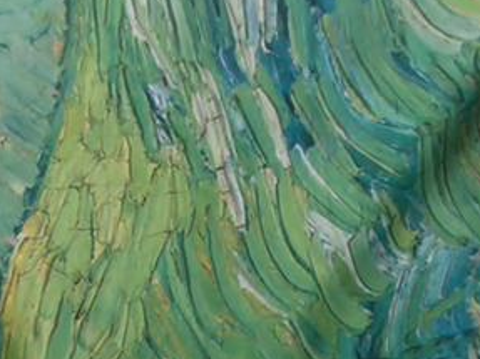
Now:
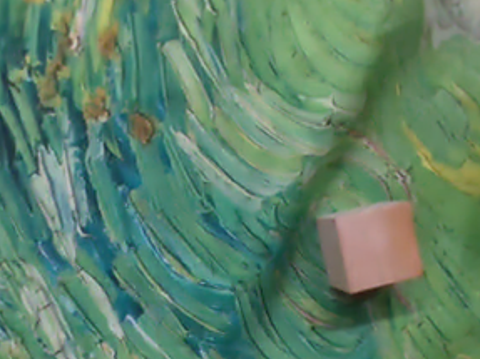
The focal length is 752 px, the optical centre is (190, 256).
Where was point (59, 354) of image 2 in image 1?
[219, 171]
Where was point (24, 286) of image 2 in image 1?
[197, 92]
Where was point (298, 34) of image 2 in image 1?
out of view
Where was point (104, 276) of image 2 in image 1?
[280, 98]
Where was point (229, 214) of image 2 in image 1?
[422, 56]
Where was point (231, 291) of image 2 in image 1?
[415, 132]
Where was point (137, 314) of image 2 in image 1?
[307, 146]
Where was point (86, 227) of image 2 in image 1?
[270, 44]
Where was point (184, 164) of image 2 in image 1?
out of view
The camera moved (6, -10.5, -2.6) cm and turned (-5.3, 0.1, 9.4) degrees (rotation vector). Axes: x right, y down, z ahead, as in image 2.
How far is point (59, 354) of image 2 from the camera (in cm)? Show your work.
Match in image 1: (219, 171)
Lens distortion: small
Without the rotation = (219, 171) rotated by (5.3, -0.1, -9.4) degrees = (198, 96)
Disparity in y = 96 − 354 = -258 px
Pixels from centre = 96 − 256 = -160 px
Depth = (focal length × move down − pixels from centre × move ahead) ÷ disparity = (752 × (-10.5) − (-160) × (-2.6)) ÷ (-258) = (-7896 − 416) ÷ (-258) = -8312 ÷ (-258) = 32.2 cm
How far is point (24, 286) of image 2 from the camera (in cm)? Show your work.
Match in image 1: (197, 92)
Lens distortion: small
Without the rotation = (197, 92) rotated by (5.3, -0.1, -9.4) degrees = (163, 19)
Disparity in y = 19 − 286 = -267 px
Pixels from centre = 19 − 256 = -237 px
Depth = (focal length × move down − pixels from centre × move ahead) ÷ disparity = (752 × (-10.5) − (-237) × (-2.6)) ÷ (-267) = (-7896 − 616.2) ÷ (-267) = -8512.2 ÷ (-267) = 31.9 cm
